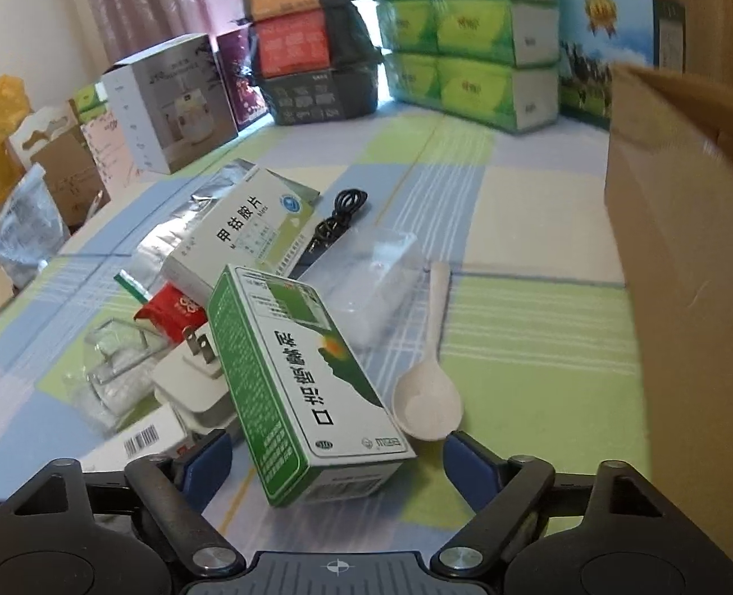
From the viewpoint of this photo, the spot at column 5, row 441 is 0.214 meters away.
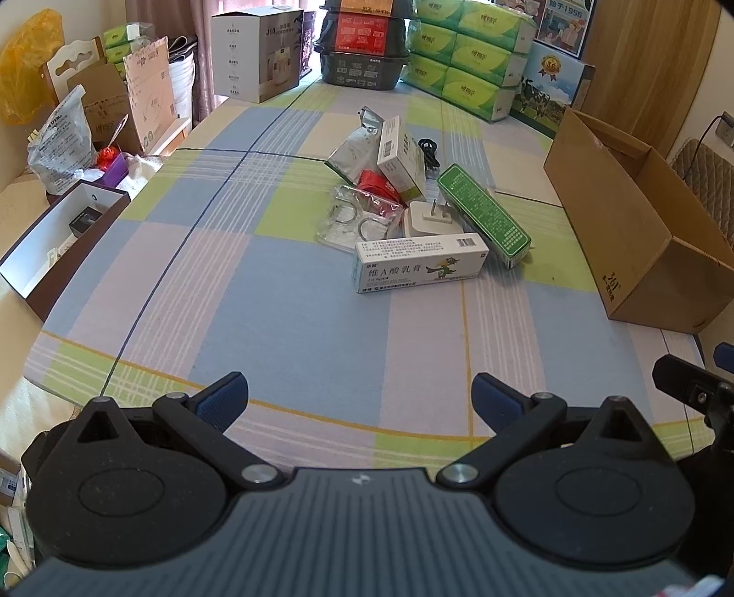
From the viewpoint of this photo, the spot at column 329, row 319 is 0.287 meters away.
